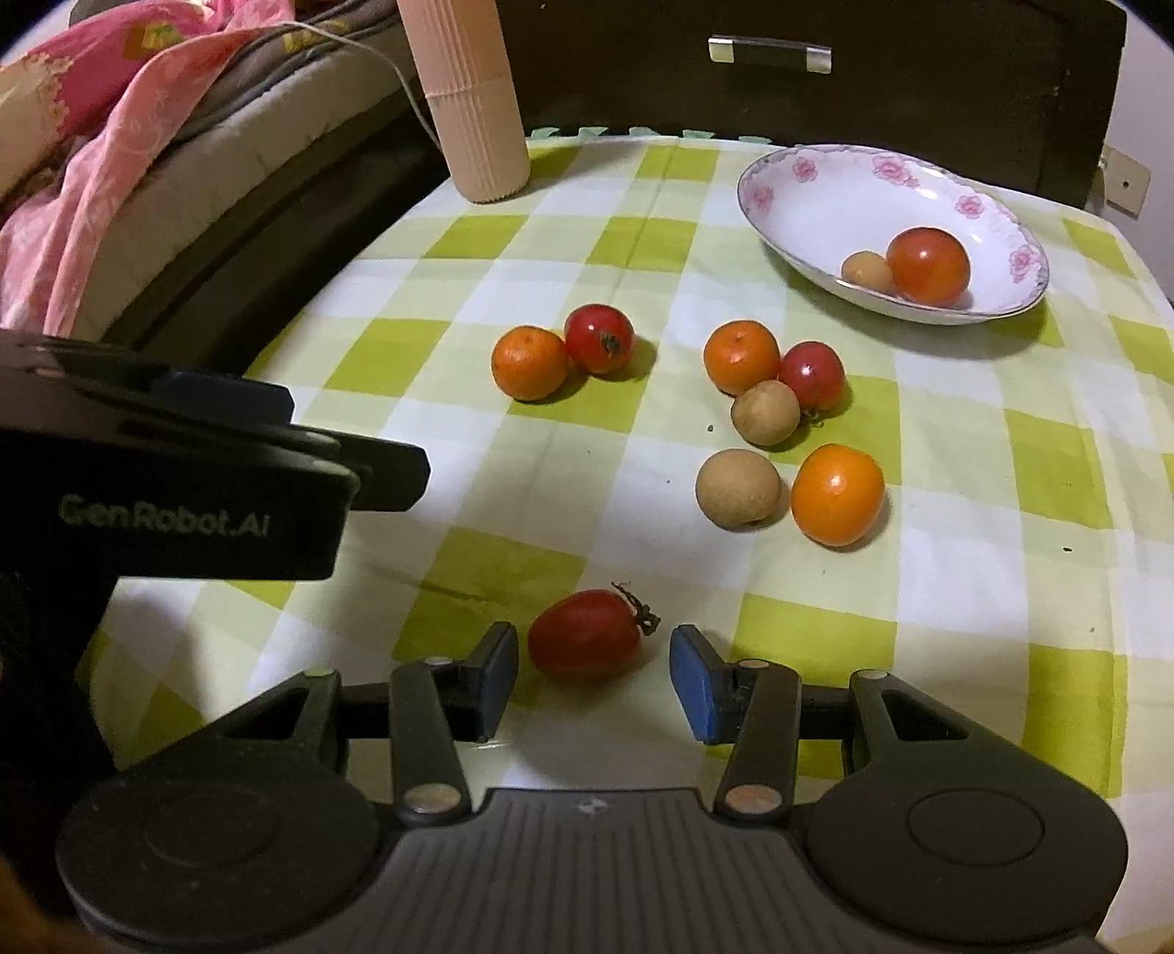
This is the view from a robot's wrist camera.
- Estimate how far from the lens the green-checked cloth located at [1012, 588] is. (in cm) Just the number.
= 15.6
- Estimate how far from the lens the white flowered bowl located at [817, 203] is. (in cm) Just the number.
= 27.3
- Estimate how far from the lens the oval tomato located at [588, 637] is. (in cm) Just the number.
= 14.3
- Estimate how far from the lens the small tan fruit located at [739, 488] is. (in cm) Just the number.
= 17.5
